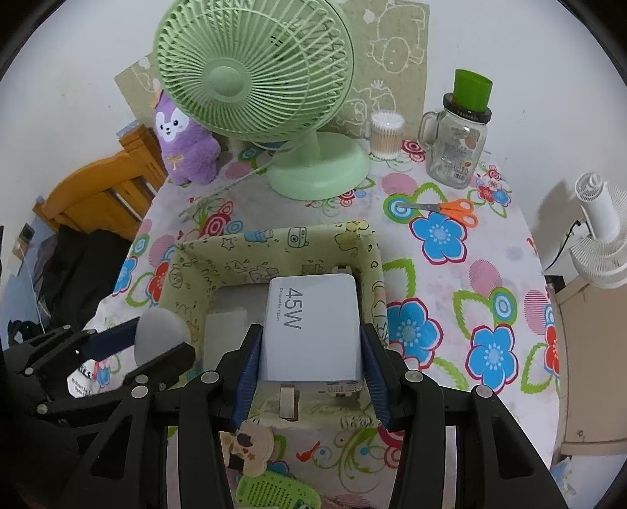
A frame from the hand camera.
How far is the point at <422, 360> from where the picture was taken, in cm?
21.8 centimeters
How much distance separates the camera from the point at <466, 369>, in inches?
8.0 inches
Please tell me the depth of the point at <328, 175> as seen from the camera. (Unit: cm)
35.4 centimeters
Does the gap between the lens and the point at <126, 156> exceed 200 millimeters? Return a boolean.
true
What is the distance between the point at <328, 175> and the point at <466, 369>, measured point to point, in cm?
31.9 centimeters
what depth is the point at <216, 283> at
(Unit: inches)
10.7 inches
